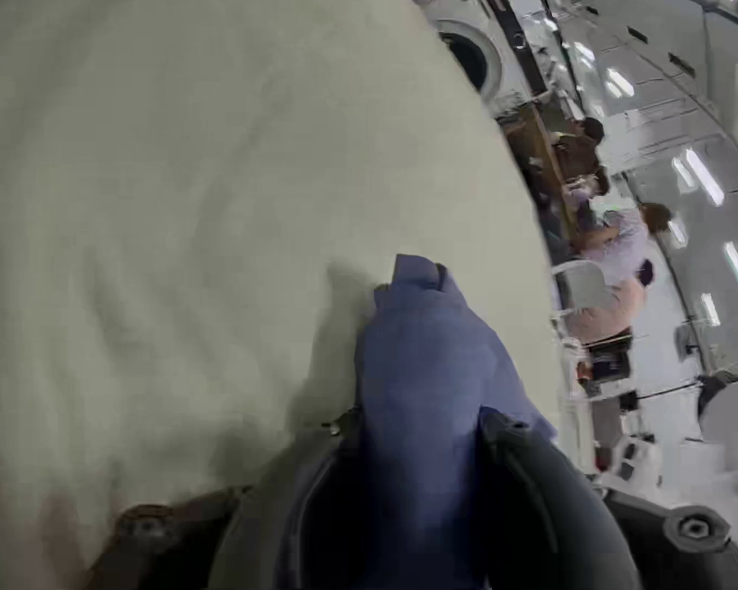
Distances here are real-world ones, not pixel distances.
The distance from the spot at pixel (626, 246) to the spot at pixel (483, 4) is 1.236 metres.
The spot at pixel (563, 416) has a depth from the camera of 0.513 metres.
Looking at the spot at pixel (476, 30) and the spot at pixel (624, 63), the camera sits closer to the spot at pixel (476, 30).
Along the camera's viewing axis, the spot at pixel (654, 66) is 3.579 metres out.
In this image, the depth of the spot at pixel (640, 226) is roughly 1.068 metres.
